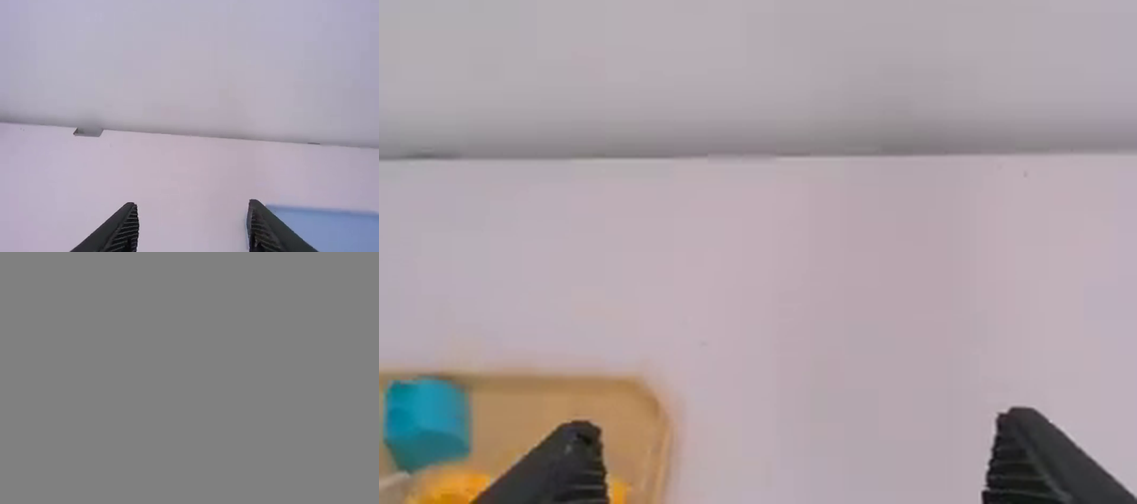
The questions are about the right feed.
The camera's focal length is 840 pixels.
The blue block at pixel (426, 425) is at a depth of 38.8 cm.
The real-world width of the blue block at pixel (426, 425) is close to 4.0 cm.
